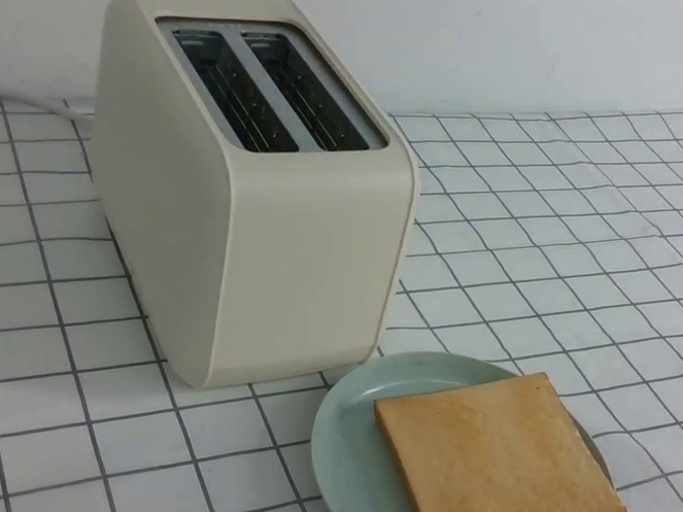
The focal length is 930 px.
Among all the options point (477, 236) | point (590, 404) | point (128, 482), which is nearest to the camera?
point (128, 482)

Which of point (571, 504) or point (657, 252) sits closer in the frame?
point (571, 504)

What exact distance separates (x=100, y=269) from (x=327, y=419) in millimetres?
200

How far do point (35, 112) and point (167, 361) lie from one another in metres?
0.302

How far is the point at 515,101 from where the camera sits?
100.4 centimetres

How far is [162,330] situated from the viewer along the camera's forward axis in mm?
579

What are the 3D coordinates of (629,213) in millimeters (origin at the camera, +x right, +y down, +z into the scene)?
(294, -43, 932)

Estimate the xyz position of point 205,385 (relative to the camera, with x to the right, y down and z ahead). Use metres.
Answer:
(-0.080, 0.076, 0.551)

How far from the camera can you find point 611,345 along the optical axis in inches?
29.23

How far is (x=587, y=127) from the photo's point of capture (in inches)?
42.34

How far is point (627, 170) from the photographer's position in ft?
3.315

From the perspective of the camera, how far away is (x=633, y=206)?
94.6cm

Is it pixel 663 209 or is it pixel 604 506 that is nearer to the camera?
pixel 604 506

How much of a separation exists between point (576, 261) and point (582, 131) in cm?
28.3

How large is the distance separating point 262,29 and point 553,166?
18.18 inches

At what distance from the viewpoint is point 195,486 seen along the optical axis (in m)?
0.524

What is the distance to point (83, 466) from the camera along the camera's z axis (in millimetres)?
520

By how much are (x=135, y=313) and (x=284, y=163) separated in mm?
195

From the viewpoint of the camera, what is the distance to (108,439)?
1.765 ft

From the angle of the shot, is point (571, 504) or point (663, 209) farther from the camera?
point (663, 209)

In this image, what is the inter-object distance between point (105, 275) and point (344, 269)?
0.655 feet

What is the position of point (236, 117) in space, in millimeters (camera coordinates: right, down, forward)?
(-62, -83, 568)

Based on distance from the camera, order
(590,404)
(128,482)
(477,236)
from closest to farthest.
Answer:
(128,482) < (590,404) < (477,236)
